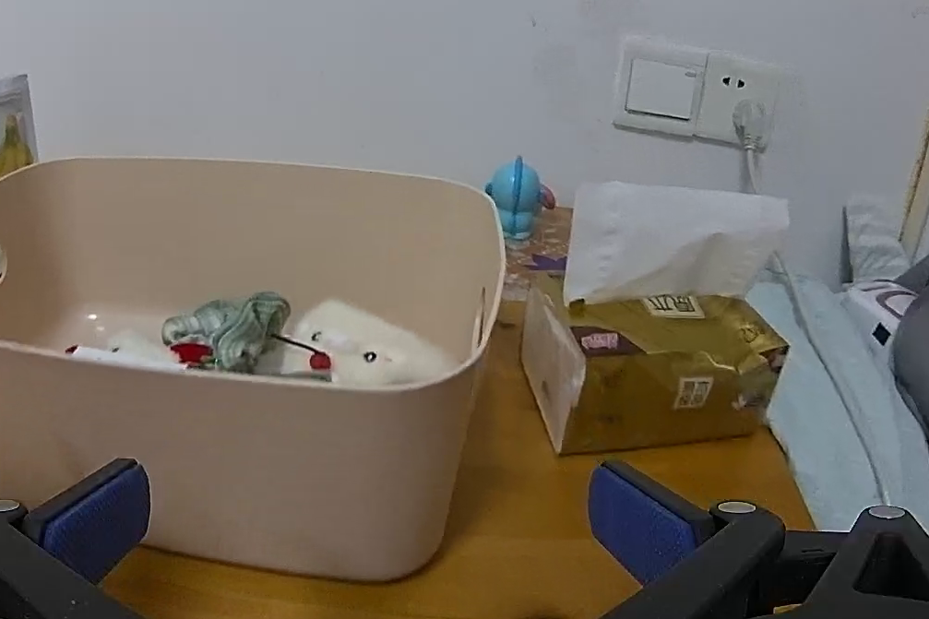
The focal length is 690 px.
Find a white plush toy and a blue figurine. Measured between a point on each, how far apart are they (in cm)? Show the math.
White plush toy: pixel (375, 354), depth: about 33.3 cm
Blue figurine: pixel (518, 192), depth: about 56.9 cm
Gap across the image: about 16.9 cm
Depth gap = 56.9 - 33.3 = 23.6 cm
Total distance = sqrt(gap across the image^2 + depth gap^2) = sqrt(16.9^2 + 23.6^2) = 29.0 cm
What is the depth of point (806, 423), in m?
0.371
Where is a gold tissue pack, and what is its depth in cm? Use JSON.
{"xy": [651, 361], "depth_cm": 32.9}
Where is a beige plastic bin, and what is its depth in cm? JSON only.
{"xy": [220, 452], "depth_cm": 23.4}
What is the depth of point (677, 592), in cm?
6.9
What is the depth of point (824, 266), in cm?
67.9
